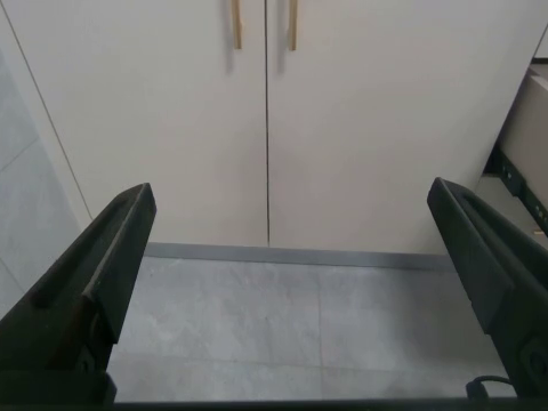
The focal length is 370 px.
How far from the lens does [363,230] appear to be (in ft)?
2.82

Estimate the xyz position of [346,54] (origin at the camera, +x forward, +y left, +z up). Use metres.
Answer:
(0.597, -0.115, 0.242)

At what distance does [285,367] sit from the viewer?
79.6cm

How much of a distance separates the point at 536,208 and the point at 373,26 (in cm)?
38.5

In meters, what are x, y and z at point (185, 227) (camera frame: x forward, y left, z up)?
(0.867, 0.209, -0.053)

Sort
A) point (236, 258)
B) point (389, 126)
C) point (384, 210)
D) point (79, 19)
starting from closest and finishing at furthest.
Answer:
point (79, 19), point (389, 126), point (384, 210), point (236, 258)

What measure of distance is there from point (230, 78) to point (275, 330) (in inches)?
22.23

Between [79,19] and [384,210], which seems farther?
[384,210]

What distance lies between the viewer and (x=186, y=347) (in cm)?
82.4

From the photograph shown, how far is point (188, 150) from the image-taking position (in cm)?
72.4

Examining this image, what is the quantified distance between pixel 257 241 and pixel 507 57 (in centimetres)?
60.4

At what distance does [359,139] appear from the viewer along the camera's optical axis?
699 millimetres

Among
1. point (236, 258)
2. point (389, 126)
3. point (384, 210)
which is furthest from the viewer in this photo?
point (236, 258)

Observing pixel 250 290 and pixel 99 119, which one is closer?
pixel 99 119

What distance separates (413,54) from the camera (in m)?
0.59

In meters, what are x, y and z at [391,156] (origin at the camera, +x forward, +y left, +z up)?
(0.722, -0.225, 0.094)

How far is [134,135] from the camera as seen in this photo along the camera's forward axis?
0.70m

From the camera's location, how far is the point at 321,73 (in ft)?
2.04

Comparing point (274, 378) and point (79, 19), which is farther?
point (274, 378)

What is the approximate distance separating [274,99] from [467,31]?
12.48 inches

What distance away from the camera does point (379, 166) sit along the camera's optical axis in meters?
0.74

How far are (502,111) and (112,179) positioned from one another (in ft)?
2.49

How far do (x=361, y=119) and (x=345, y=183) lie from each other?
0.483 ft
